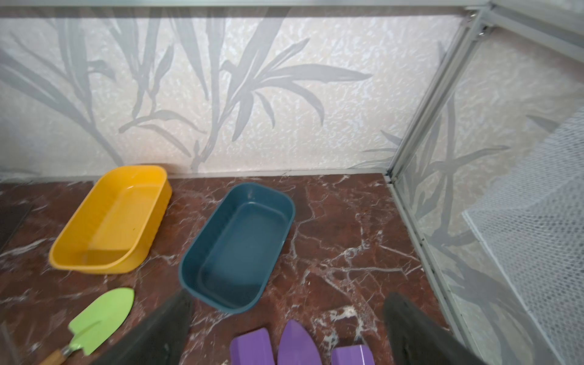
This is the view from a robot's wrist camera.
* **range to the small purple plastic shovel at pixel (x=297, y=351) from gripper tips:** 32.4 cm
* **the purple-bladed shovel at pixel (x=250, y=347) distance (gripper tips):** 33.8 cm
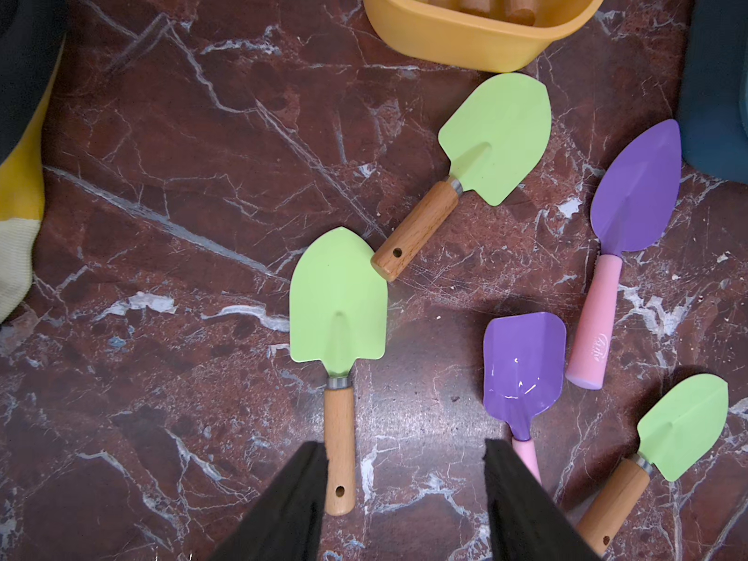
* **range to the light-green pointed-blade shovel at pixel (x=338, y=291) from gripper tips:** 16.3 cm
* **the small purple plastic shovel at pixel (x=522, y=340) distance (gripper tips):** 18.0 cm
